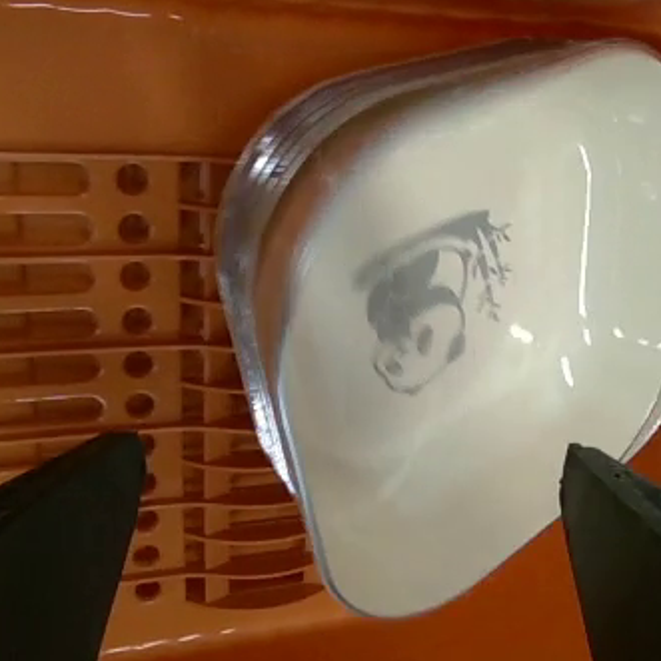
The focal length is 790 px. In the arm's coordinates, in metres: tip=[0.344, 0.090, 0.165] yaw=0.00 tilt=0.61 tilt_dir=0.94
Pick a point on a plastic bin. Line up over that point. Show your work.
Plastic bin: pixel (6, 86)
Going straight down, the gripper lands at: (279, 368)
Error right in the image ≈ -0.053 m
Error up in the image ≈ 0.060 m
Image right, in the arm's axes = (cos(yaw), sin(yaw)) = (cos(0.00), sin(0.00)) = (1.000, 0.000)
Image up, in the arm's axes = (-sin(yaw), cos(yaw)) = (0.000, 1.000)
Move = error right × image right + error up × image up = -0.053 × (1.000, 0.000) + 0.060 × (0.000, 1.000) = (-0.053, 0.060) m
Goal = tip + move = (0.344, 0.090) + (-0.053, 0.060) = (0.291, 0.150) m
Length of the move = √((-0.053)² + 0.060²) = 0.080 m
Lined up to begin with (within 0.02 m)? 0.080 ≥ 0.02, so no
